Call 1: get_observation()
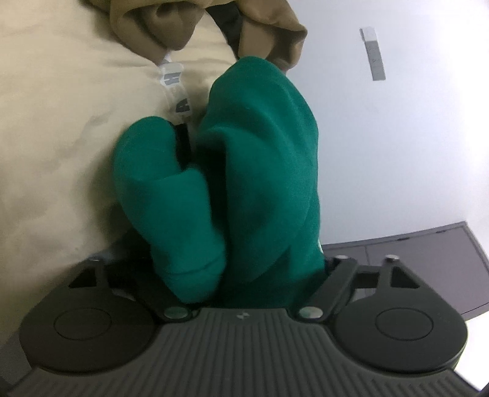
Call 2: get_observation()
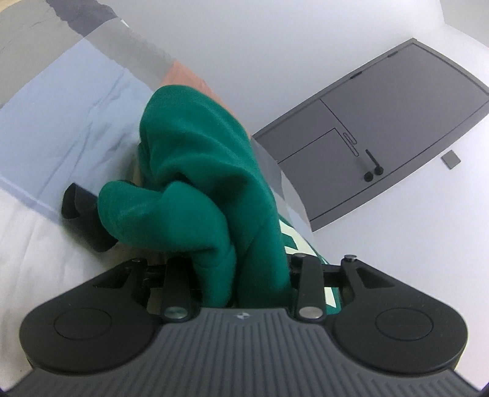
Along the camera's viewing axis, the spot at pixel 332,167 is 121.4 centimetres out.
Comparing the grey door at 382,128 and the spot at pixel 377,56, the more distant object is the spot at pixel 377,56.
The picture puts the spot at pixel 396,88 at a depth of 112.0 centimetres.
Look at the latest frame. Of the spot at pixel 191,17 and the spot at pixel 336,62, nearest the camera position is the spot at pixel 191,17.
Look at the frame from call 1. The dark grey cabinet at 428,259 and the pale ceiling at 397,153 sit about 84.7 centimetres from each other.
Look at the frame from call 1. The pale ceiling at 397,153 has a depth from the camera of 132.9 centimetres.
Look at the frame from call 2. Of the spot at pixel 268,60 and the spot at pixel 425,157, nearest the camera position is the spot at pixel 425,157.
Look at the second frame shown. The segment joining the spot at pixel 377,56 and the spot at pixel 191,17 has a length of 135.1 centimetres.
